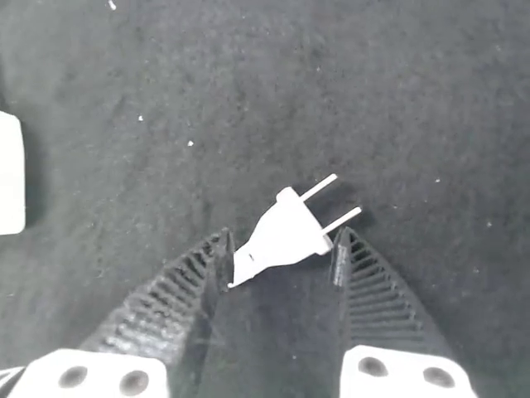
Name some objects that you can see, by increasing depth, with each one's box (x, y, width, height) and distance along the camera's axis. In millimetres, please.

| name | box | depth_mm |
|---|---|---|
| white plastic object | [8, 349, 161, 49] | 72 |
| white plastic object | [340, 346, 137, 52] | 76 |
| white plastic object | [229, 174, 132, 114] | 125 |

